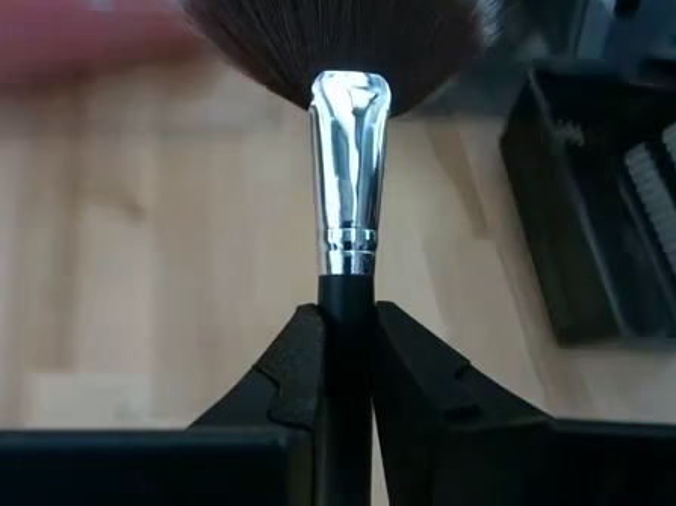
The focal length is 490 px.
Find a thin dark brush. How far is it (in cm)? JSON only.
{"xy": [396, 20], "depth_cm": 10.2}
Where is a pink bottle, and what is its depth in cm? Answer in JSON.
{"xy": [23, 23], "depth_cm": 21.0}
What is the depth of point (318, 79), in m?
0.103
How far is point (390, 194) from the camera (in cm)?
26.0
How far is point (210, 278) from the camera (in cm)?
21.6
